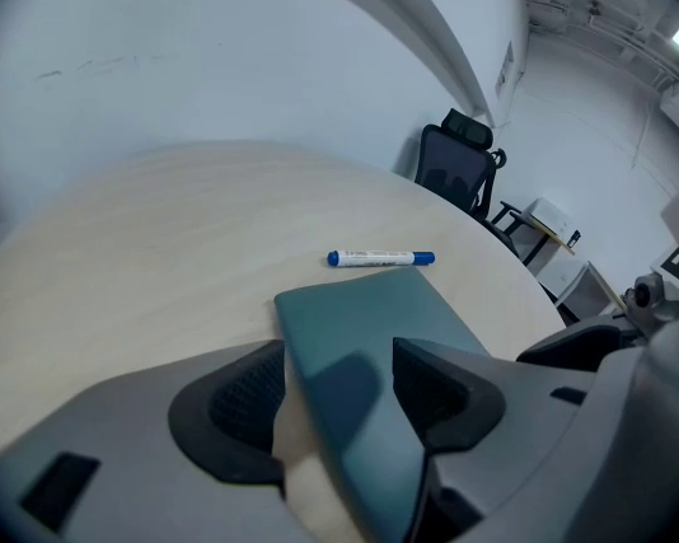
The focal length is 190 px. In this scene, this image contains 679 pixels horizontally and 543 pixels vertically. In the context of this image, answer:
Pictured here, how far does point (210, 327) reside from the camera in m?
0.13

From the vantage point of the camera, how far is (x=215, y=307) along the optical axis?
14.3 centimetres

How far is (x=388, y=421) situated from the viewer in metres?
0.10

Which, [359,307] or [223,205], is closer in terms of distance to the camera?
[359,307]

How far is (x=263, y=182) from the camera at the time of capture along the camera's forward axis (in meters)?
0.32

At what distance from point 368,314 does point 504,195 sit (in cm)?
328.0

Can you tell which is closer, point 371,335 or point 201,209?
point 371,335

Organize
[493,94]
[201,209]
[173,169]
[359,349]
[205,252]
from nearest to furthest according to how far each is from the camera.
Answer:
[359,349] → [205,252] → [201,209] → [173,169] → [493,94]

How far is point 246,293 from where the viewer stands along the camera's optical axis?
6.30 inches

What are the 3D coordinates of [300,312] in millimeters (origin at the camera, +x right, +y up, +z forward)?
(-27, -28, 132)

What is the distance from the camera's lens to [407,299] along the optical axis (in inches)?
5.95

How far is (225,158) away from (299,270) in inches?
15.68

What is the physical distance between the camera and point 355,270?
212 millimetres

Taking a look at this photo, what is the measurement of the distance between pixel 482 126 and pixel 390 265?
150.8cm

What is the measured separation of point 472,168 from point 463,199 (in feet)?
0.76

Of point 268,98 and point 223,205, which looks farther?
point 268,98

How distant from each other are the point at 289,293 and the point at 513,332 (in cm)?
27.4

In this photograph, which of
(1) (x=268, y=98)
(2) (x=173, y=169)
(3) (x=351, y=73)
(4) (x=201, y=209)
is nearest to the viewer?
(4) (x=201, y=209)

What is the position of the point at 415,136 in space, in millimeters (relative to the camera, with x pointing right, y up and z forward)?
(555, 975, 1141)

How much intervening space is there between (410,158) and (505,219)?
167.4cm

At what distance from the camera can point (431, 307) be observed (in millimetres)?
151

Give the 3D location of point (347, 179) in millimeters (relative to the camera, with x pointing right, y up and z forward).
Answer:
(20, 225, 438)

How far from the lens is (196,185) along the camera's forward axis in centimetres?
26.5
